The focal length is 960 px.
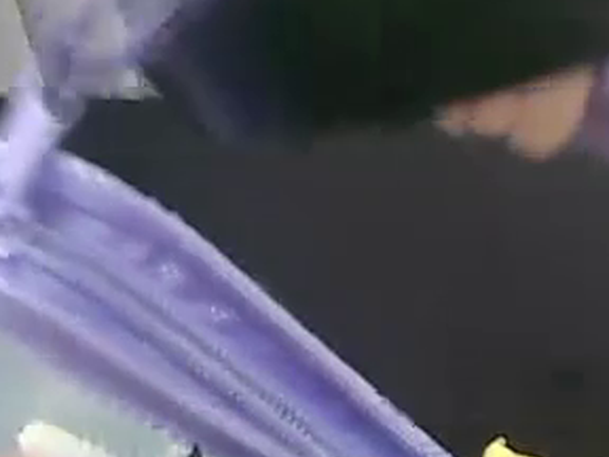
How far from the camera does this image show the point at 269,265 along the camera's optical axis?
1.375 ft

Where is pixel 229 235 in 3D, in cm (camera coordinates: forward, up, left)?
(43.7, -0.3, 3.4)

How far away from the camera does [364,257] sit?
1.396ft

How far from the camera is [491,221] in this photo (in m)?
0.465

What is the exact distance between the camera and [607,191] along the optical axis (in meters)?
0.511

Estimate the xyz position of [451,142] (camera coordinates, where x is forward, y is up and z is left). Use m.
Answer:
(0.514, 0.045, -0.078)

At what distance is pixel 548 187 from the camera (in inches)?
19.66

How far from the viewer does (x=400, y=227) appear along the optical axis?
44.6cm

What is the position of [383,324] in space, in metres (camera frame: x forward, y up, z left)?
(0.395, -0.039, -0.032)

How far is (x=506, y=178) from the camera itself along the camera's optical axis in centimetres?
49.7

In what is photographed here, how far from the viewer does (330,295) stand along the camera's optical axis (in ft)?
1.328

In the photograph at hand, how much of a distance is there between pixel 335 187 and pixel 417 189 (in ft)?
0.134

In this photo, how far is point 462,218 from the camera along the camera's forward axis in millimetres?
461
